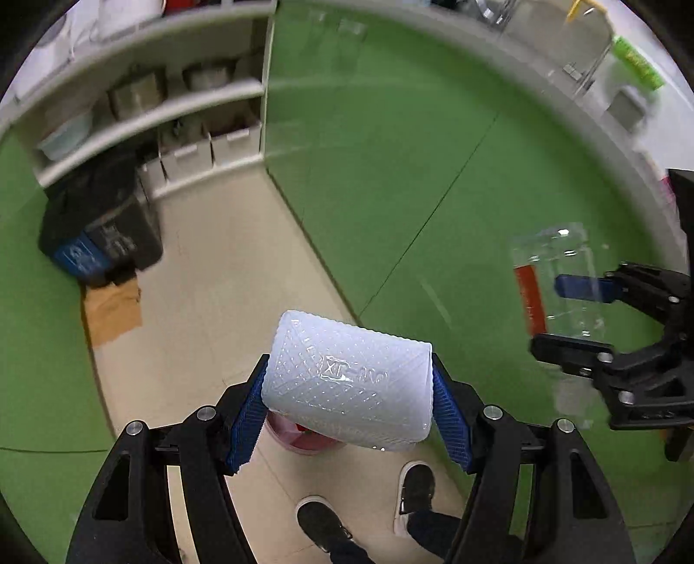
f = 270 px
what is distance of the white textured plastic container at x=347, y=385 to the camera
I need it in millimeters. 96 mm.
Which is farther out, the point at x=382, y=83 or the point at x=178, y=94? The point at x=178, y=94.
Out of the point at x=356, y=97 and the point at x=125, y=257, which is closer in? The point at x=356, y=97.
Find the distance between the point at x=230, y=300 and the camera. I need it in millimeters. 812 mm.
Depth reading at the point at x=134, y=232? I need it in millimeters. 623 mm.
